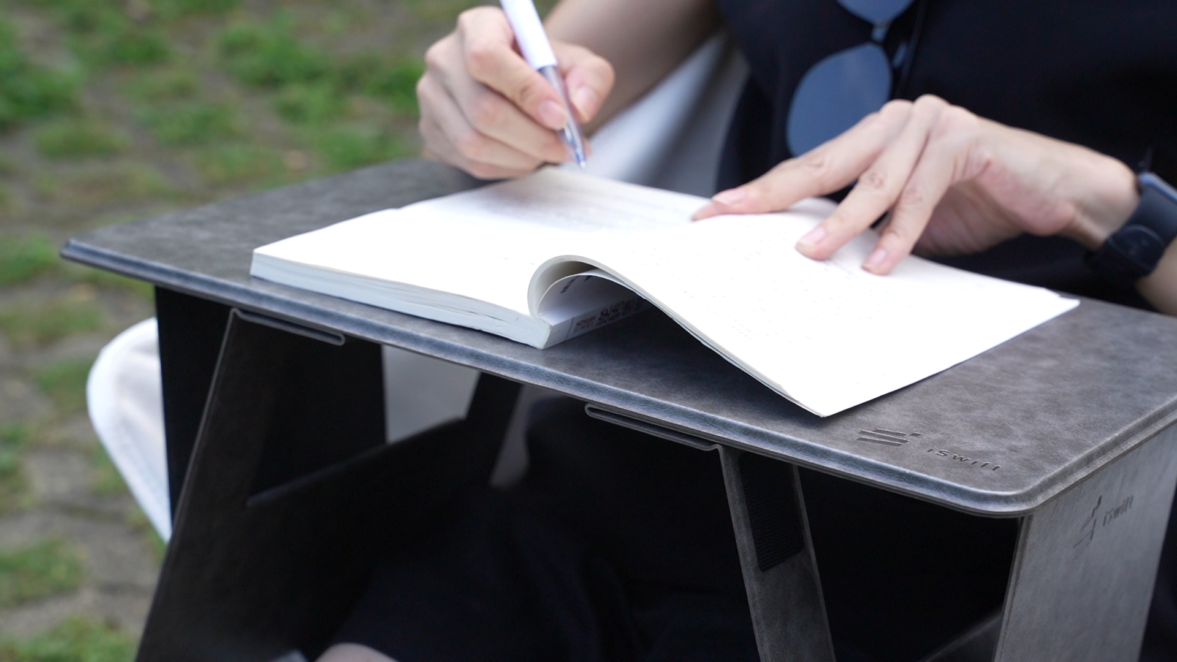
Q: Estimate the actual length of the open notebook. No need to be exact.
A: 25 cm
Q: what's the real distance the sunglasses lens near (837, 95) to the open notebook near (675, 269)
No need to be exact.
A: 21 cm
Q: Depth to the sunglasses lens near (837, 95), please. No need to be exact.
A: 66 cm
